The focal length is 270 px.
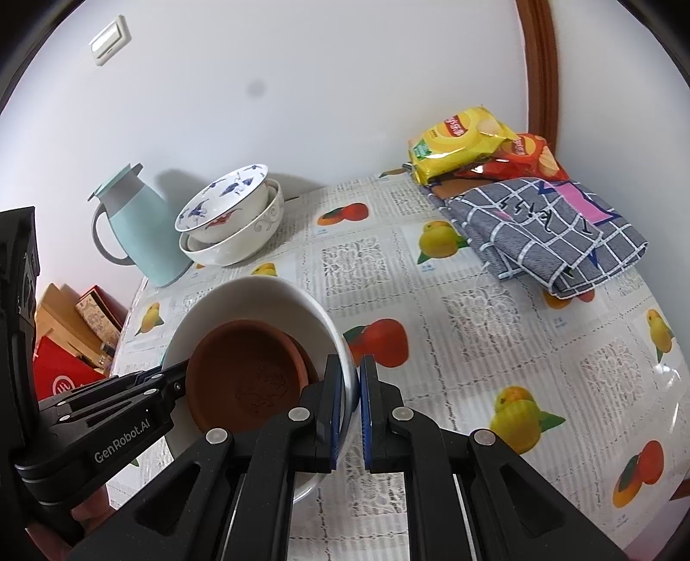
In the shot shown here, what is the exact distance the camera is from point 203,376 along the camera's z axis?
12.8 centimetres

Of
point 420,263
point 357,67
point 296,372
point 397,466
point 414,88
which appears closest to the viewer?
point 397,466

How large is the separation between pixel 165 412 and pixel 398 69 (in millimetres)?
553

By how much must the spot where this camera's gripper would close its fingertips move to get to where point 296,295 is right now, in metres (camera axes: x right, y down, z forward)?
(-0.028, -0.036, 0.000)

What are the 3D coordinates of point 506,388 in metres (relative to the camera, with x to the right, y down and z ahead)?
(0.142, 0.086, 0.200)

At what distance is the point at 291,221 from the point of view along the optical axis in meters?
0.441

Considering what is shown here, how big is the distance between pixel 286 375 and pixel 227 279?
300 millimetres

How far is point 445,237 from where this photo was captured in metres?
0.327

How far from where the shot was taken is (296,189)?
1.642 feet

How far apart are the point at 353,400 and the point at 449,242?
280 millimetres

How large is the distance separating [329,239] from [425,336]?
20.1 cm

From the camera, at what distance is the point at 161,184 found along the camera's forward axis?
0.415 meters

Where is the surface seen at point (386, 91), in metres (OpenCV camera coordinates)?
(0.065, -0.369, 0.378)

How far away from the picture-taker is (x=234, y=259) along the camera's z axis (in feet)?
1.199

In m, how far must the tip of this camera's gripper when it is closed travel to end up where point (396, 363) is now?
0.127

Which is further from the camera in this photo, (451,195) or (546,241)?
(451,195)

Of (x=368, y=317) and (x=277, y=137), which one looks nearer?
(x=368, y=317)

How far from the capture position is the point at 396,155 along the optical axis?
476 mm

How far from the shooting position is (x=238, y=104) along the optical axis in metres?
0.350

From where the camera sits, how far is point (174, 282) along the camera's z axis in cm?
42.4

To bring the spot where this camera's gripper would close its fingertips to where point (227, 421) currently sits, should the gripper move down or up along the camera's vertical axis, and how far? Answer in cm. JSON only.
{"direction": "down", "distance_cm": 3.4}

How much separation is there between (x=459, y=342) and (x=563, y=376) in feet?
0.386

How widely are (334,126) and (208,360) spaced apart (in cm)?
45.2

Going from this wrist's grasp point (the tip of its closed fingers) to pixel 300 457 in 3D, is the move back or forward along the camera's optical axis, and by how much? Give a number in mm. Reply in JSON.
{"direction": "back", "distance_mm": 64}

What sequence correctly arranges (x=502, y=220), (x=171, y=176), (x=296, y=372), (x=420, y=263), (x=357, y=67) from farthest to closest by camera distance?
(x=171, y=176)
(x=357, y=67)
(x=420, y=263)
(x=502, y=220)
(x=296, y=372)

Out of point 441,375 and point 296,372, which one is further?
point 441,375

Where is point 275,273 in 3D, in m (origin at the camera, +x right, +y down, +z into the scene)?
(-0.101, -0.028, 0.347)
